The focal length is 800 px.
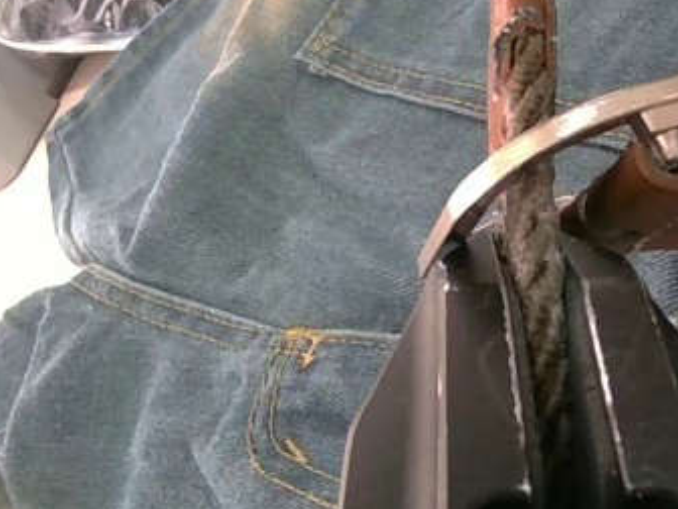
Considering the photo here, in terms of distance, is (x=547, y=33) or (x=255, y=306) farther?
(x=255, y=306)

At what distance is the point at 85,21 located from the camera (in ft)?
1.55

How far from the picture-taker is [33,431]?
27.7 cm

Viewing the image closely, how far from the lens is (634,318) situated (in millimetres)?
67

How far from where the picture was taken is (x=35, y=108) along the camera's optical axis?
1.670 ft

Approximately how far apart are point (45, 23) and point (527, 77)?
0.46m

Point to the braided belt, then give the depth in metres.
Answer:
(533, 233), 0.076 metres

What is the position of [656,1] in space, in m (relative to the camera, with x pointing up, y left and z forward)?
(0.063, -0.079, 0.186)

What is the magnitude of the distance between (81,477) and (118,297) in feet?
0.20

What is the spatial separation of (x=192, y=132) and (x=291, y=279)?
0.09m

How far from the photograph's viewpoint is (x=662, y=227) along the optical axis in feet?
0.27

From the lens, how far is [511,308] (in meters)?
0.07

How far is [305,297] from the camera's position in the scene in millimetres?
224

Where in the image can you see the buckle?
[620,140]

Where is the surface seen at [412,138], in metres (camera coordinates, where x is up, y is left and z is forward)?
(0.034, -0.021, 0.228)

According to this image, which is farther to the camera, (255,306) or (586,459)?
(255,306)

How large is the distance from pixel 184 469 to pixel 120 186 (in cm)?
18.0

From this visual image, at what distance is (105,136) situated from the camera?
422mm
